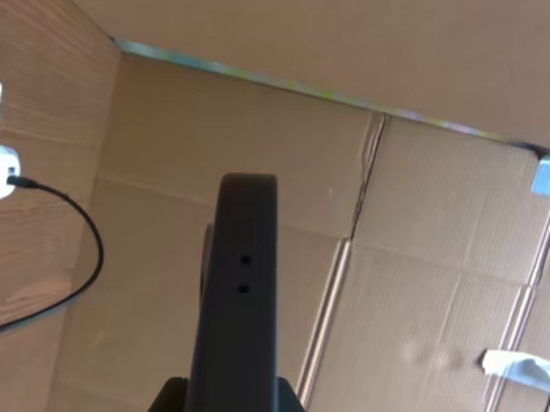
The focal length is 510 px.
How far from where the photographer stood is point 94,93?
75.2 centimetres

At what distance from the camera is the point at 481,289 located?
86.9 cm

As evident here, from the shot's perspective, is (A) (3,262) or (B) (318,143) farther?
(B) (318,143)

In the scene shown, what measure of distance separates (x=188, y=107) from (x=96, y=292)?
0.356 m

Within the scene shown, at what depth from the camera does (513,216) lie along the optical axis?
863 millimetres

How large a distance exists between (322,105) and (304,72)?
0.135 metres

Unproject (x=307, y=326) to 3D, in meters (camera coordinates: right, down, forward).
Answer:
(0.053, 0.204, 0.868)

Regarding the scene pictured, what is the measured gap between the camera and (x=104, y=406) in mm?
867

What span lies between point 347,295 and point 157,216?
344mm

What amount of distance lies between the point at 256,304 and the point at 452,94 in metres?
0.624

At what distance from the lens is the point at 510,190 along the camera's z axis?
86.0cm

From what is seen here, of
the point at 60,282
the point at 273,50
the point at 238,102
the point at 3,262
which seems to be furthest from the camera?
the point at 238,102

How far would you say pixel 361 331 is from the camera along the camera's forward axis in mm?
870

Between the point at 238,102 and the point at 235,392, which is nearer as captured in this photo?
the point at 235,392

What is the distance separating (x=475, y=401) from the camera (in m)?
0.879

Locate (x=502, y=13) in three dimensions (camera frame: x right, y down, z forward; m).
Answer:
(0.162, -0.139, 0.396)

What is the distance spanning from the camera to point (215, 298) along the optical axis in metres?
0.084

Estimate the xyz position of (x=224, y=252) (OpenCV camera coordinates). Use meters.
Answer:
(-0.009, 0.009, 0.092)

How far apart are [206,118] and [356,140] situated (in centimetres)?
24.8

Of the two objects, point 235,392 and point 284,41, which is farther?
point 284,41

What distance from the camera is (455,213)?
862 mm

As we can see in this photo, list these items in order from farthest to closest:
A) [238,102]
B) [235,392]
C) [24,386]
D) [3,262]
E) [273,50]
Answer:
[238,102] > [24,386] > [273,50] > [3,262] > [235,392]

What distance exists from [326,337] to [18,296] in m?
0.497
